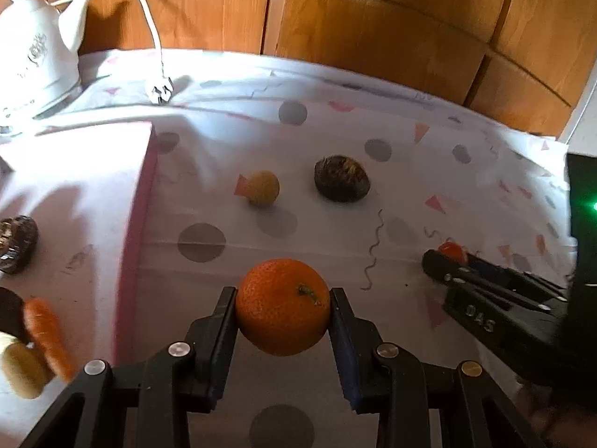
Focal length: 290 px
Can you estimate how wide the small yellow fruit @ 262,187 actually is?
24 mm.
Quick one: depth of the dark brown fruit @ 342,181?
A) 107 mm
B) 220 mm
B) 220 mm
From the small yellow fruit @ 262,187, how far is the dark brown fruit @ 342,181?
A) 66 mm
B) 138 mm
A) 66 mm
